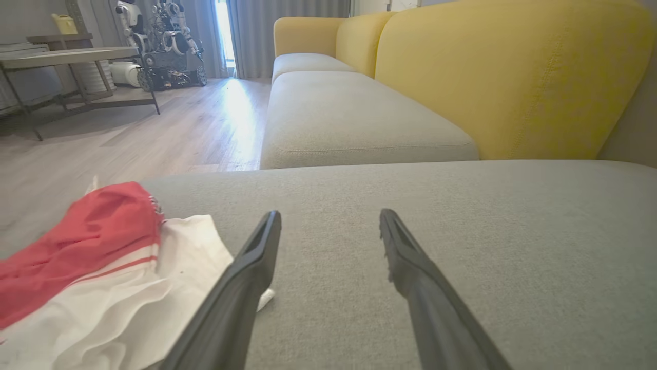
* **the grey cushion at (462, 232)-the red-and-white garment at (102, 272) closer to camera:** The red-and-white garment
* **estimated depth of the surface at (83, 275):** 18.9 cm
* **range to the surface at (526, 245):** 25.1 cm
